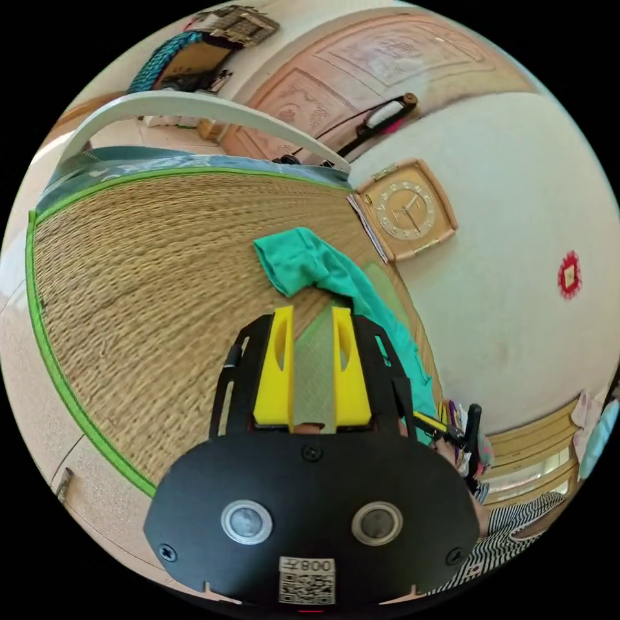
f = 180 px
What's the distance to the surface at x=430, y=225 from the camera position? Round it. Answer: 27 inches
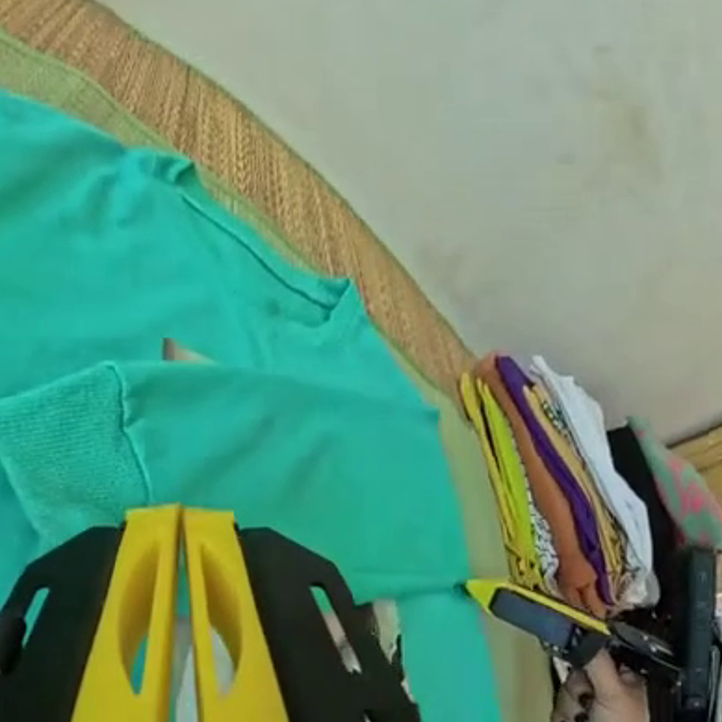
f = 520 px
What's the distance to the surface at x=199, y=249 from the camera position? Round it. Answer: 17 inches
